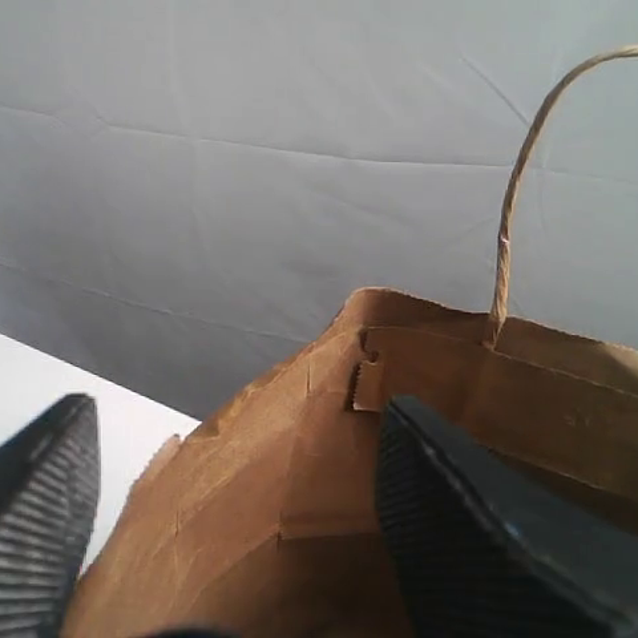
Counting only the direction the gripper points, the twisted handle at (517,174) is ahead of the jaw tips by 13 centimetres.
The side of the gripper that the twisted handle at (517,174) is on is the right.
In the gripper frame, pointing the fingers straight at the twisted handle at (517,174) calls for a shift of 10 centimetres to the right and 3 centimetres up.
